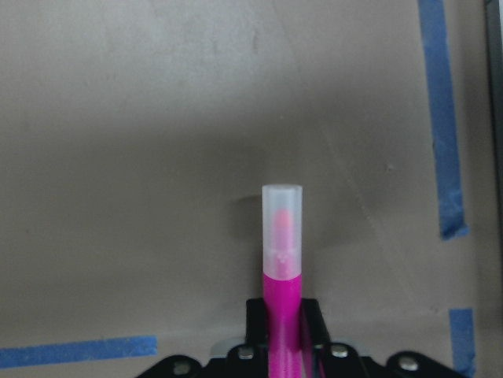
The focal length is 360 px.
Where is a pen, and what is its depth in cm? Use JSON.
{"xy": [281, 200], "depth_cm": 14.4}
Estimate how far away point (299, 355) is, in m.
0.112
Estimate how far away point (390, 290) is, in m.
0.161
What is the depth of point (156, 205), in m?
0.165
